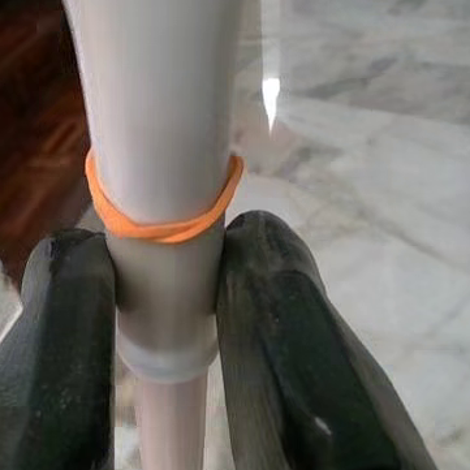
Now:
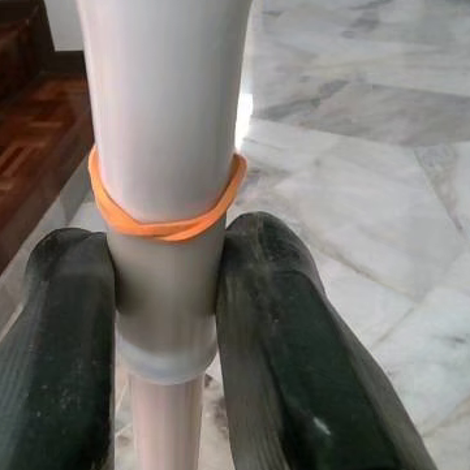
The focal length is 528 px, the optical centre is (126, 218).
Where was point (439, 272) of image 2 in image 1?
out of view
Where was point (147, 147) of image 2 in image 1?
moved
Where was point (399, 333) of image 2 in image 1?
[467, 310]
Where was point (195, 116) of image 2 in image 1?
moved
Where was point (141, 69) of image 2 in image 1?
moved
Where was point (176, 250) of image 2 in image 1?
moved
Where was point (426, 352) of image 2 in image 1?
out of view
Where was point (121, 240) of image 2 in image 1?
moved
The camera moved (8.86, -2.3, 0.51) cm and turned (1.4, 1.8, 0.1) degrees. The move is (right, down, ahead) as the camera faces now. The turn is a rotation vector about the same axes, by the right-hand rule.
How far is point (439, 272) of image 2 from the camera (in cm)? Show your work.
Same point in image 1: out of view, so can't triangulate
Estimated depth ≈ 103.4 cm
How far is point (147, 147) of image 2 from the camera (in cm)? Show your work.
Same point in image 1: it moved, so can't triangulate
Estimated depth ≈ 7.0 cm
